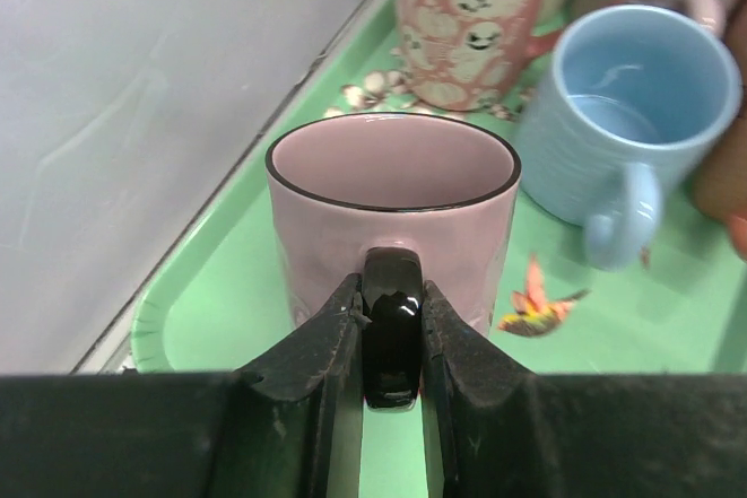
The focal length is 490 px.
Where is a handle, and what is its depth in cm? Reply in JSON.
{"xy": [623, 224], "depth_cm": 23.0}
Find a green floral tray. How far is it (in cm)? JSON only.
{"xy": [674, 316], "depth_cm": 28.0}
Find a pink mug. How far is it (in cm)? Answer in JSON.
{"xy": [467, 6], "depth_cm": 25.0}
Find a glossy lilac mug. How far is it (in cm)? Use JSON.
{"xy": [393, 184], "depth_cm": 19.8}
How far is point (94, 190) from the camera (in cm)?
27.1
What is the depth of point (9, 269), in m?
0.25
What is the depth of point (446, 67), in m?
0.29
